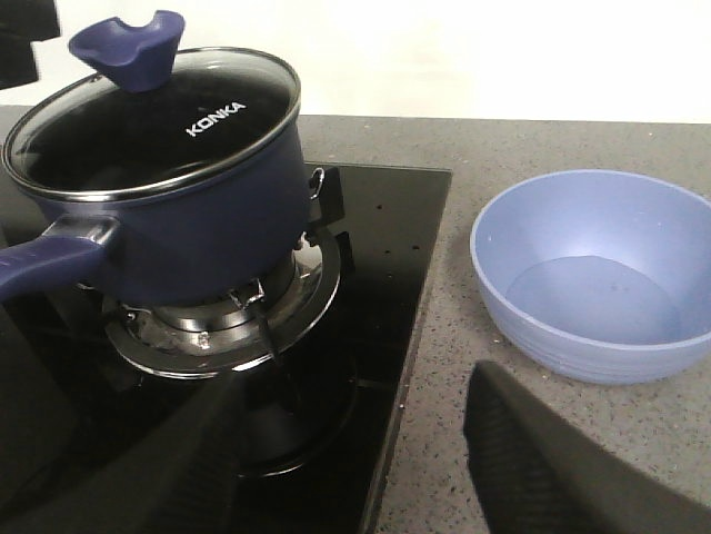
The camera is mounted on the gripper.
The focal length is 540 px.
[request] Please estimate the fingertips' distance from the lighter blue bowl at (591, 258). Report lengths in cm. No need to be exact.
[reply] Something like 30 centimetres.
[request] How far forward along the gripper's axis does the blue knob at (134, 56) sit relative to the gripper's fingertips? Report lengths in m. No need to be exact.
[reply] Close to 0.20 metres.
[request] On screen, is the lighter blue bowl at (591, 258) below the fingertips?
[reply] No.
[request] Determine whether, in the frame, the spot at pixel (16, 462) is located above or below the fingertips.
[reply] The spot at pixel (16, 462) appears below the fingertips in the frame.
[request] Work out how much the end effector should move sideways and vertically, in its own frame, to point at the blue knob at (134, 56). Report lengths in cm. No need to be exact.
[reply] The sideways and vertical offset from the gripper's axis to the blue knob at (134, 56) is 11 centimetres left and 7 centimetres up.
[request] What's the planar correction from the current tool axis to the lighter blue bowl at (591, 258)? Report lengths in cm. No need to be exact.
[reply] Move the gripper 16 centimetres right and 6 centimetres down.
